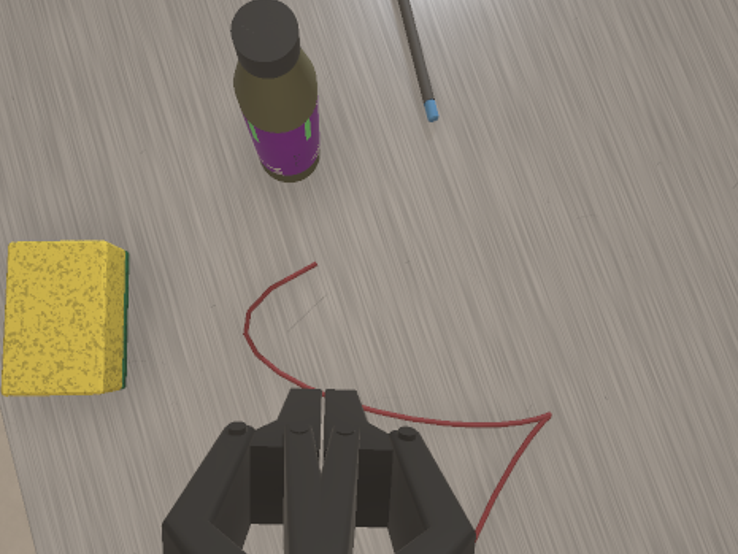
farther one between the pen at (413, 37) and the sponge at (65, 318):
the pen
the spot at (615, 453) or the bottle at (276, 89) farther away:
the spot at (615, 453)
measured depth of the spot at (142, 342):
31.3 centimetres
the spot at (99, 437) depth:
30.1 centimetres
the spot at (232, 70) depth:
34.7 centimetres
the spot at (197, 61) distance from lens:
34.6 centimetres
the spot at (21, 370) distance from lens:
26.9 centimetres
